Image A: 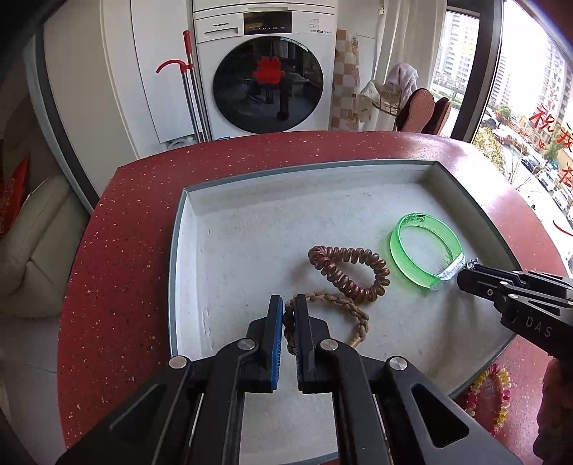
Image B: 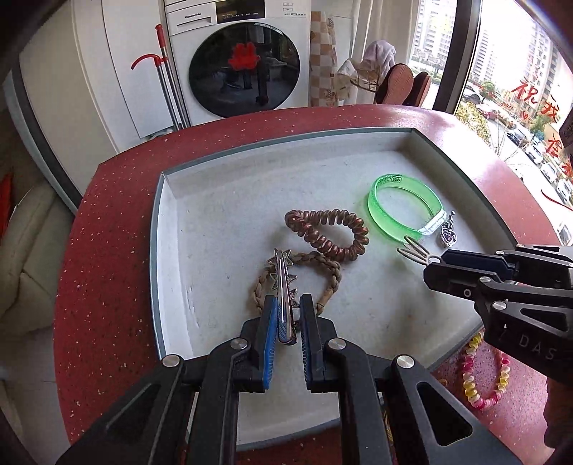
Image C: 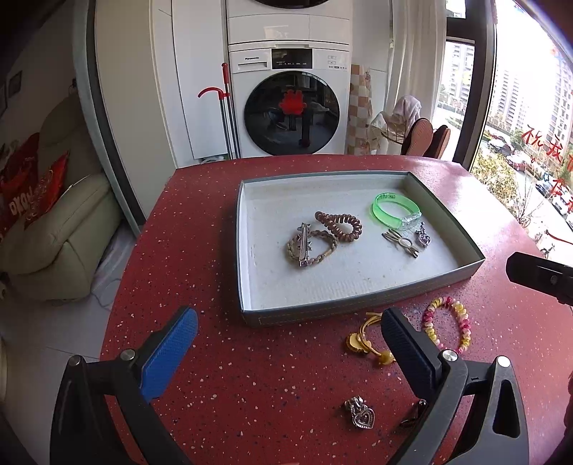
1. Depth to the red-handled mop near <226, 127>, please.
The red-handled mop near <226, 127> lies at roughly 82.1 centimetres from the camera.
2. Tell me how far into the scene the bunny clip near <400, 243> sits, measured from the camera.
The distance from the camera to the bunny clip near <400, 243> comes out to 25.7 centimetres.
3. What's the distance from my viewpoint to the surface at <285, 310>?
Relative to the camera, the surface at <285, 310> sits at a depth of 17.4 centimetres.
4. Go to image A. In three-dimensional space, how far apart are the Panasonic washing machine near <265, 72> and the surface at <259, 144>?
The Panasonic washing machine near <265, 72> and the surface at <259, 144> are 69.1 centimetres apart.
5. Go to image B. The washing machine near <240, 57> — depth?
The distance between the lens and the washing machine near <240, 57> is 66.3 centimetres.
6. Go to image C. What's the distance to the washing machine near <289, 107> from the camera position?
Relative to the camera, the washing machine near <289, 107> sits at a depth of 96.3 centimetres.
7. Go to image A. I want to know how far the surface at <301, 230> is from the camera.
The picture puts the surface at <301, 230> at a depth of 21.2 centimetres.
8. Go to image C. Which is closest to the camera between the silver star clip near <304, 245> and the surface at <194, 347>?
Weighing the silver star clip near <304, 245> against the surface at <194, 347> for camera distance, the nearer is the surface at <194, 347>.
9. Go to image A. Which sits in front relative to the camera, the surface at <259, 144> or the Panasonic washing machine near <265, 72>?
Between the Panasonic washing machine near <265, 72> and the surface at <259, 144>, the nearer to the camera turns out to be the surface at <259, 144>.
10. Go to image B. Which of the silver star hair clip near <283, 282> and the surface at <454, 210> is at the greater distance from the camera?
Of the pair the silver star hair clip near <283, 282> and the surface at <454, 210>, the one farther out is the surface at <454, 210>.
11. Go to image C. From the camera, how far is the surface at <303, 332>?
The camera is separated from the surface at <303, 332> by 19.4 centimetres.
